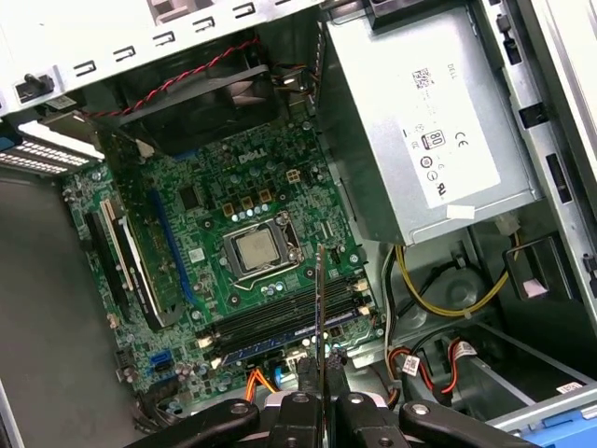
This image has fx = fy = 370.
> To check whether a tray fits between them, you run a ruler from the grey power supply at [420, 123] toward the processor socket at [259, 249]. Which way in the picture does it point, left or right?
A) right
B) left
B
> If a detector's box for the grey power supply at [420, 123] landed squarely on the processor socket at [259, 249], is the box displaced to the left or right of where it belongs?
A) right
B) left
B
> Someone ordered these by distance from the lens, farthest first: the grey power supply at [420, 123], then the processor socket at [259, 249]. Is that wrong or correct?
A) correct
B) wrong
B
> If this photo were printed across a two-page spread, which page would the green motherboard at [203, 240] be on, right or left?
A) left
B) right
A
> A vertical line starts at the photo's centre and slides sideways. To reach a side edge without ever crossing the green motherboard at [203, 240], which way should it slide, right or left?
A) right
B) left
A
